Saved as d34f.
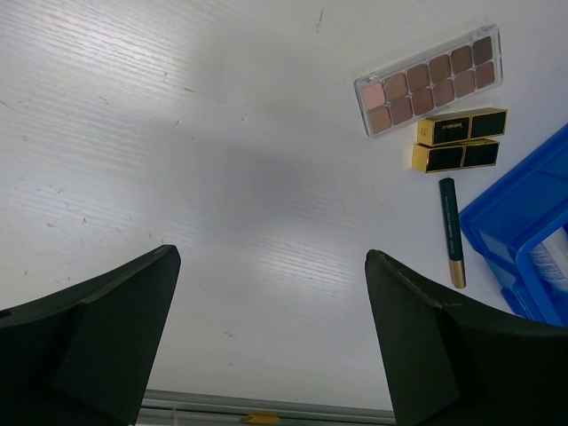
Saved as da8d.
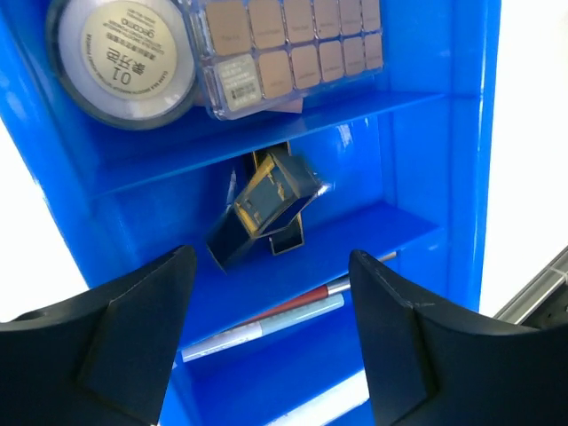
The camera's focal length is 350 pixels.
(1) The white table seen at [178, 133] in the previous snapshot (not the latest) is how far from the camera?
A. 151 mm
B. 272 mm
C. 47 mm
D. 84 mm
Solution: B. 272 mm
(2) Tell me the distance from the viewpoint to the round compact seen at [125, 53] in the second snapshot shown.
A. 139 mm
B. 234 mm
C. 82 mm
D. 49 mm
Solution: A. 139 mm
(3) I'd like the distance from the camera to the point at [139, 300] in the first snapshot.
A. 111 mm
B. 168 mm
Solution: A. 111 mm
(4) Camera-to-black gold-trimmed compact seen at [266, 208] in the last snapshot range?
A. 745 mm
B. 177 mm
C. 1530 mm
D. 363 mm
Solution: B. 177 mm
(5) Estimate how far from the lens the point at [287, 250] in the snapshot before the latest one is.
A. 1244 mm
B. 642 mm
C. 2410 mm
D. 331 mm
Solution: D. 331 mm
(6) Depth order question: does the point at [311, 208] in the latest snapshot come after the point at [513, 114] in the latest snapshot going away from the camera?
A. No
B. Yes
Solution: A. No
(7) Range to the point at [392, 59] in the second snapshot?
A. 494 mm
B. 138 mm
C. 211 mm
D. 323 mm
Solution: C. 211 mm
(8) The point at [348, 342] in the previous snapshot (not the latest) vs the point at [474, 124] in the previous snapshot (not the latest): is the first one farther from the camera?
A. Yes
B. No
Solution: A. Yes
